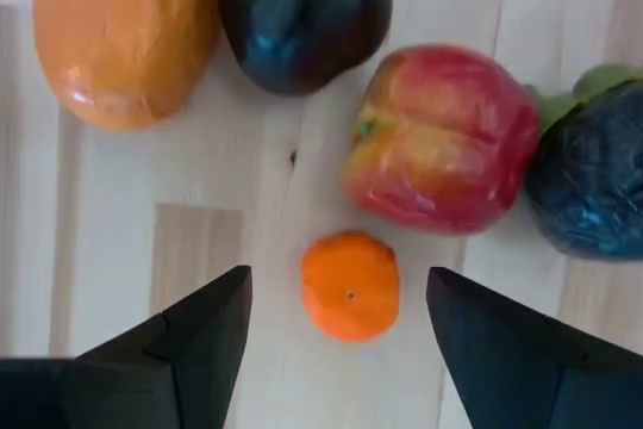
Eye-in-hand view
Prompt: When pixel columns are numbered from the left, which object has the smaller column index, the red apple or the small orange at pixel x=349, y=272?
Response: The small orange.

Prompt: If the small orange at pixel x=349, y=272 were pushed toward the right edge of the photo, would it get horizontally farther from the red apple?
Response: No.

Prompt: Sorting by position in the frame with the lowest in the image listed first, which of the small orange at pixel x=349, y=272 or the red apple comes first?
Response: The small orange.

